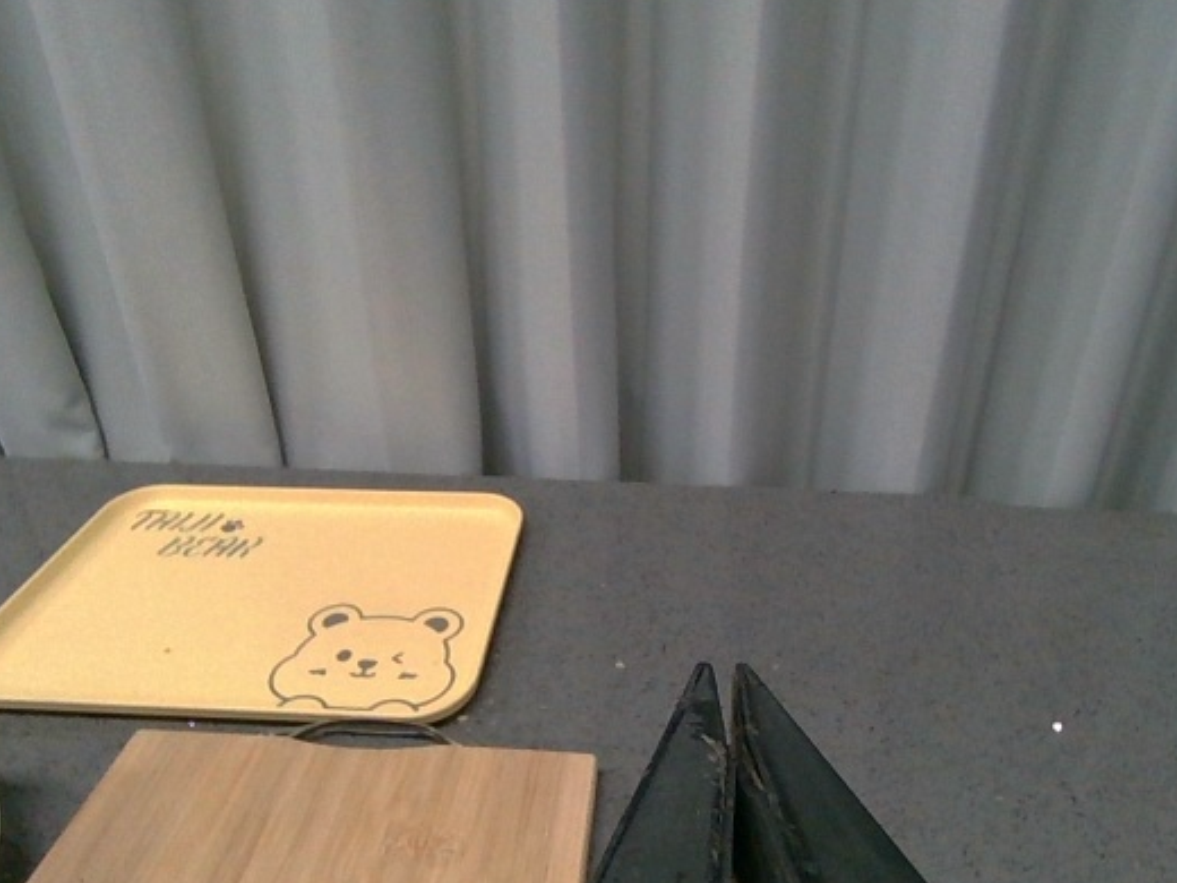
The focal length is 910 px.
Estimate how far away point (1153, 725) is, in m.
0.483
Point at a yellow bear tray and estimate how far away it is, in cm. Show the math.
Position in the image: (227, 603)
Opposite edges: (9, 597), (496, 609)
Span in pixels = sqrt((496 - 9)**2 + (609 - 597)**2) = 487 px
Actual span ~ 31.0 cm
Distance = focal length * actual span / span in pixels = 910 * 31.0 / 487 = 57.9 cm
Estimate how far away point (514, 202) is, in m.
0.628
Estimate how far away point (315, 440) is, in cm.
72.8
